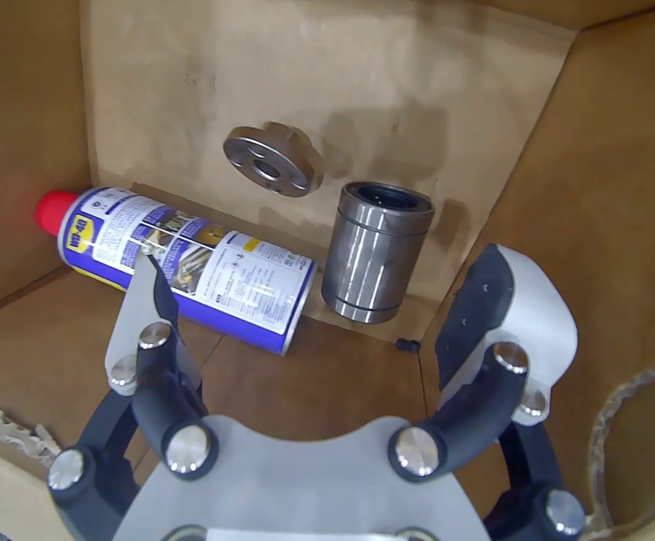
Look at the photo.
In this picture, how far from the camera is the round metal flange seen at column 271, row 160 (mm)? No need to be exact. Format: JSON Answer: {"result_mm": 160}
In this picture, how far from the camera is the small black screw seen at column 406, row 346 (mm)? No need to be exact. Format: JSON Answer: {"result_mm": 244}
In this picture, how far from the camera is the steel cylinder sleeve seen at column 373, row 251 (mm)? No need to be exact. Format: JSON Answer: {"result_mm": 158}
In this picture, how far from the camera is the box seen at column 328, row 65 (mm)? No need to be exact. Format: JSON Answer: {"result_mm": 159}
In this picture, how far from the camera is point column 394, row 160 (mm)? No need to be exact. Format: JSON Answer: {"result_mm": 179}
